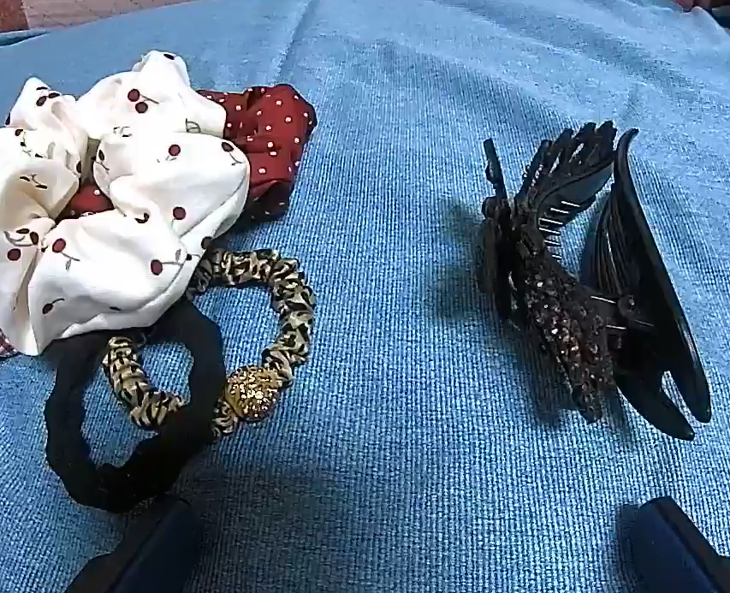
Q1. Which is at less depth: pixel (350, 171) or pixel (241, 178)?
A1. pixel (241, 178)

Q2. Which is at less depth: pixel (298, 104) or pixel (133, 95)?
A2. pixel (133, 95)

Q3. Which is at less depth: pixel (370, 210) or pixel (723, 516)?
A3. pixel (723, 516)

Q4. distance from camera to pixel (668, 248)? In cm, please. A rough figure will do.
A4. 15

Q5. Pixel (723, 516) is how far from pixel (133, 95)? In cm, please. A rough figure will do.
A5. 19

